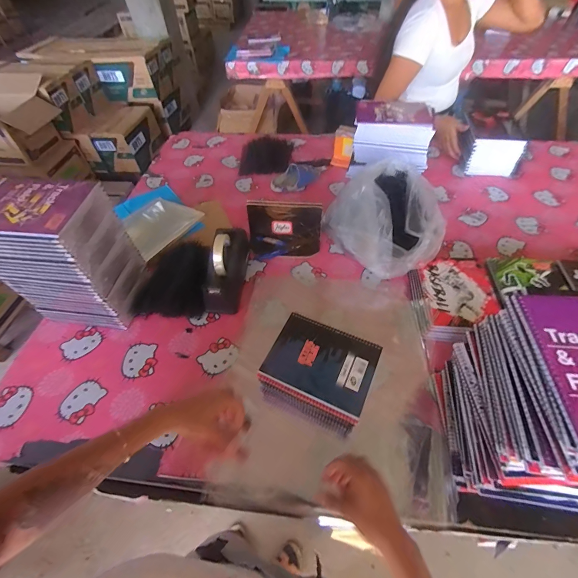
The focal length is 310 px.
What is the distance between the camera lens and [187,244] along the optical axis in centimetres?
82.7

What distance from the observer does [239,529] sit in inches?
48.51

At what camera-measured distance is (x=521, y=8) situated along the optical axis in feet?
3.504

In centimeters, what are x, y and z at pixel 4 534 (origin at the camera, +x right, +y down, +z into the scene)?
(-31.8, 27.5, 34.6)

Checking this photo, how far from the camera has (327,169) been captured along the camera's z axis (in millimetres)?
1143

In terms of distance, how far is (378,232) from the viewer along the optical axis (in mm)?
733

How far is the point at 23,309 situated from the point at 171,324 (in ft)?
5.321

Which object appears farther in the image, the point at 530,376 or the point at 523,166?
the point at 523,166

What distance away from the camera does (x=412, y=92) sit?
1.138 m

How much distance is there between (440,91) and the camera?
3.860 feet

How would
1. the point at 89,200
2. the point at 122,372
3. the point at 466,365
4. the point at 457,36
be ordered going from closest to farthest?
1. the point at 466,365
2. the point at 89,200
3. the point at 122,372
4. the point at 457,36

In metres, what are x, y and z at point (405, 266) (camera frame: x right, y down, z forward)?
(0.278, -0.054, 0.738)

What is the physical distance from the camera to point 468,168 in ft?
3.459

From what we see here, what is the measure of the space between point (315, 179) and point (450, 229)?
17.84 inches

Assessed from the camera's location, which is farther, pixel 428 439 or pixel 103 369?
pixel 103 369

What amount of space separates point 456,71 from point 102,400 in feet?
4.938

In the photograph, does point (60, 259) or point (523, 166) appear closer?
point (60, 259)

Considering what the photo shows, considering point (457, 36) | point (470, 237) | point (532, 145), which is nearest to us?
point (470, 237)

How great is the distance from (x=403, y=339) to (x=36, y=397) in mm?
778

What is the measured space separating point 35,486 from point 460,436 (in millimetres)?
604

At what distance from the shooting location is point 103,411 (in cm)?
61.2

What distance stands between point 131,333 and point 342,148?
3.000 ft

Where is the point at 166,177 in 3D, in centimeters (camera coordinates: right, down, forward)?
(-44.8, -40.7, 113.0)
